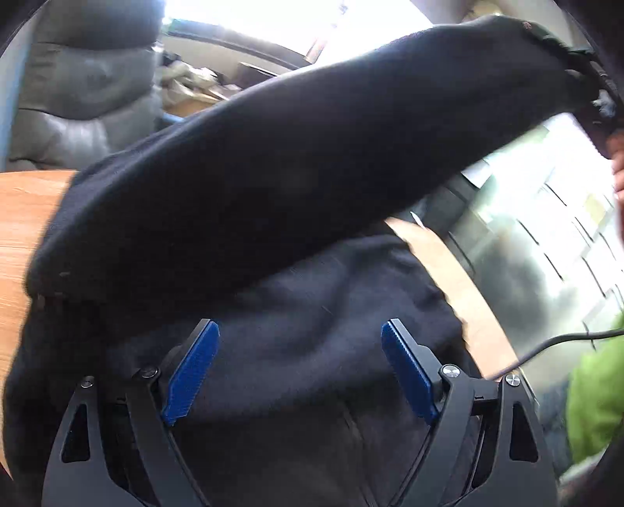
Checking: how far is the point at (345, 302) from my camera right now? [centimeters] Around 22.0 cm
From the camera's point of view, is the point at (313, 381) or the point at (358, 300) farther away? The point at (358, 300)
Is the point at (399, 347) at less than 20 cm from the camera? Yes
How far from the camera would you say the point at (360, 358) is? [centimeters] Around 17.7 cm
Depth reading at the point at (406, 369)? [centimeters] Around 8.3 cm
please estimate depth for the point at (456, 375)
[centimeters] Around 6.4 cm
How far is the point at (345, 302) from the point at (313, 381)? [centimeters] Around 8.9 cm
Give the 3D distance separating the point at (360, 358) and the point at (399, 347). [centimeters] Around 9.3 cm
